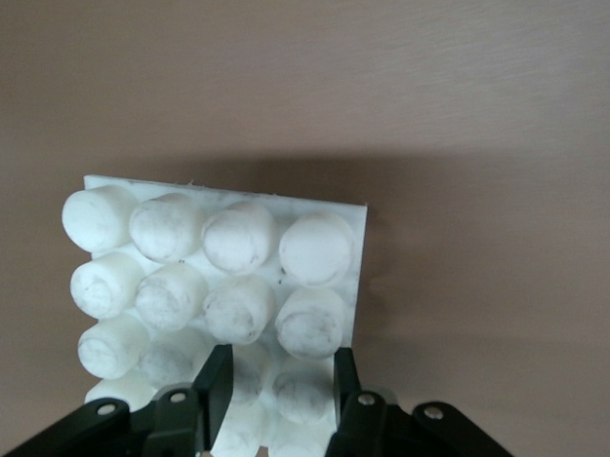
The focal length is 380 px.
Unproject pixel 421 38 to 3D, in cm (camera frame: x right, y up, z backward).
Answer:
(4.2, 6.9, -13.6)

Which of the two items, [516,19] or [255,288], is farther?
[255,288]

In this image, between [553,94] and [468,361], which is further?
[468,361]

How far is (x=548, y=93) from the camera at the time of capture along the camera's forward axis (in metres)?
0.131

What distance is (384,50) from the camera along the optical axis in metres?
0.139

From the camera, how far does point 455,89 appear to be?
0.137 m

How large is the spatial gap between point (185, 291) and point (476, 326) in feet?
0.417

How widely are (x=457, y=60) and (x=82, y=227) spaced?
6.52 inches

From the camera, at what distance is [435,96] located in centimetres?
14.0

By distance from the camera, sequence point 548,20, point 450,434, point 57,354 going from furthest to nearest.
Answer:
1. point 57,354
2. point 548,20
3. point 450,434

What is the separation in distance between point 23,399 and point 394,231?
0.261 meters

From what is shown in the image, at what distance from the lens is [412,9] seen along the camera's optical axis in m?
0.134

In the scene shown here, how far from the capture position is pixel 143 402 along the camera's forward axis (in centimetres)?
17.7

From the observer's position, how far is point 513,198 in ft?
0.467

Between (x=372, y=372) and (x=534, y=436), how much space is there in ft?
0.247

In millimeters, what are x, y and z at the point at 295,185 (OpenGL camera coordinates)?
(-4, 19, -164)

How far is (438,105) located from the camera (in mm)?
140

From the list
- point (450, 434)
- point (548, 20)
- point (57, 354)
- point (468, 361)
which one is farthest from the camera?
point (57, 354)

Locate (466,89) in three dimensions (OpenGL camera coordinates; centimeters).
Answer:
(5.9, 5.1, -13.7)

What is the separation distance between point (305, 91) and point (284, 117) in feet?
0.044

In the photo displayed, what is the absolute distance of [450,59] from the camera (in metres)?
0.135

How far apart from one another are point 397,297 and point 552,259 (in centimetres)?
6.2

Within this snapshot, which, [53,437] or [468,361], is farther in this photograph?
[468,361]
